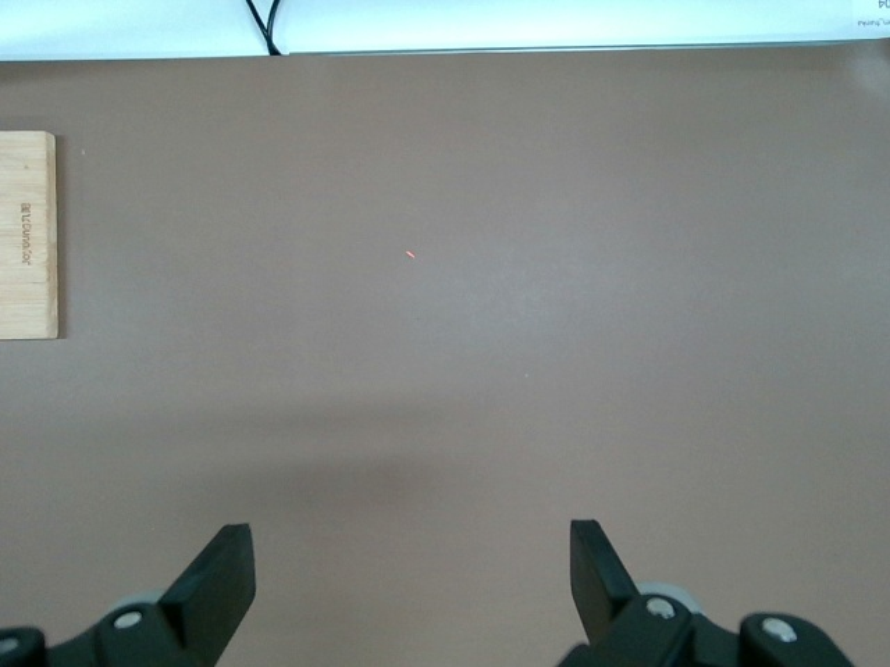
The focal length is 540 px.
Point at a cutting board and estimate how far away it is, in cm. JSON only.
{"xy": [29, 281], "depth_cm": 60.6}
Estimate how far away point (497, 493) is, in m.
0.627
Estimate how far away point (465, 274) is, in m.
0.628
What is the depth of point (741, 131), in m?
0.631
